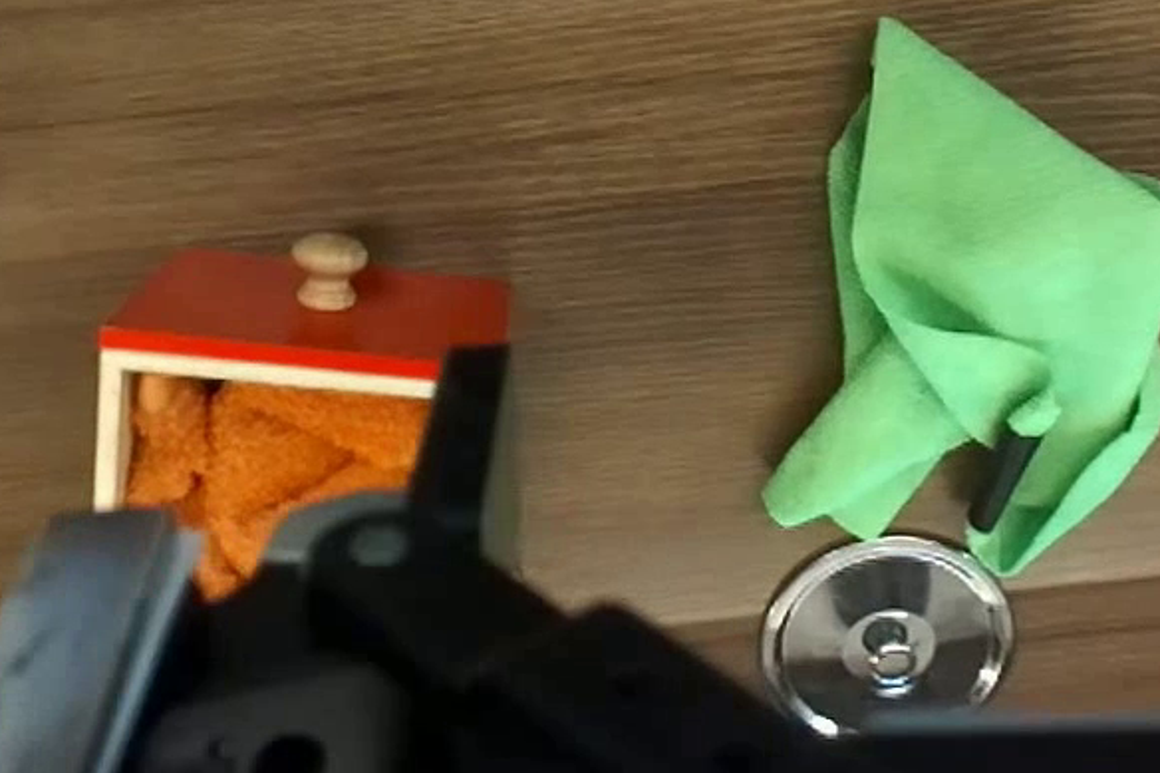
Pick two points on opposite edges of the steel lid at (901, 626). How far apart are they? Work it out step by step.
Physical span: about 9.7 cm
Edges: (760, 656), (1007, 605)
Span in the image = sqrt((1007 - 760)^2 + (656 - 605)^2) = 252 px
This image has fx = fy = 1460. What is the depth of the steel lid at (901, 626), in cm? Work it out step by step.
Distance = focal length * physical span / span in the image = 1460 * 9.7 / 252 = 56.2 cm
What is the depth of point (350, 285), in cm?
49.1
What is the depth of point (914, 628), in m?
0.562
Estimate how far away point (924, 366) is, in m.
0.479
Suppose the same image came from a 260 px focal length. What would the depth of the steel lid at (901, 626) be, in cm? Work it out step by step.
Distance = focal length * physical span / span in the image = 260 * 9.7 / 252 = 10.0 cm
